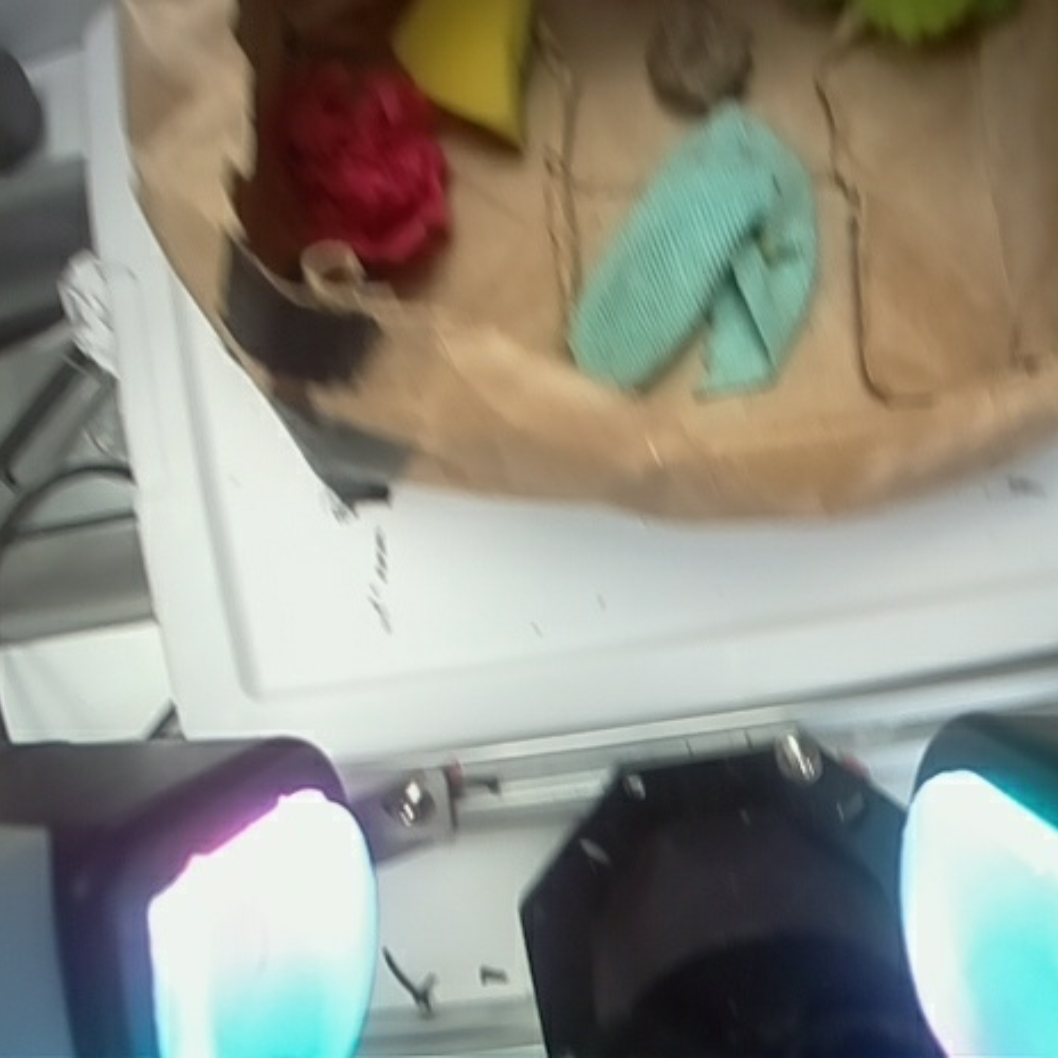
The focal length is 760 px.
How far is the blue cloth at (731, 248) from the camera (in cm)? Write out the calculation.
Physical size: about 9.1 cm
Edge pixels: (647, 384), (791, 154)
Apparent size = sqrt((791 - 647)^2 + (384 - 154)^2) = 271 px
Depth = focal length * physical size / apparent size = 760 * 9.1 / 271 = 25.5 cm
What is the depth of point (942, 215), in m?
0.27
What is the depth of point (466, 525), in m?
0.28
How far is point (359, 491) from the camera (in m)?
0.28
